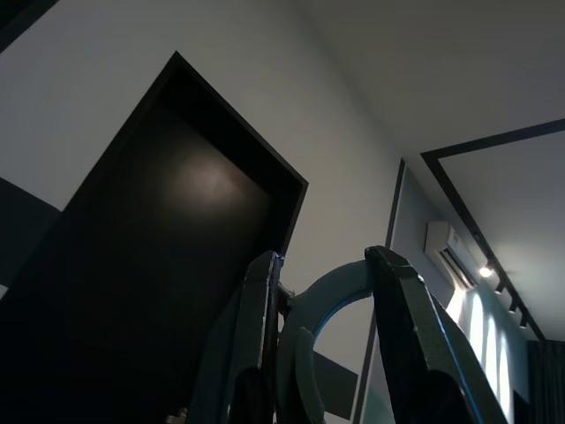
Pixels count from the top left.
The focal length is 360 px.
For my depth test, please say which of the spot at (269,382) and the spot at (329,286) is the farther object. spot at (329,286)
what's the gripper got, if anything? There's a curved grey-blue piece between the fingers, though it's hard to tell if it's actually being gripped.
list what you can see Two dark gripper fingers, a curved grey-blue piece, a big black panel, pale walls, a wall air conditioner, ceiling lights and a bright window area with a dark curtain.
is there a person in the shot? No, nobody visible.
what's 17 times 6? 17 times 6 is 102.
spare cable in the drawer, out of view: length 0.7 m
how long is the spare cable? The spare cable is 0.7 m long.
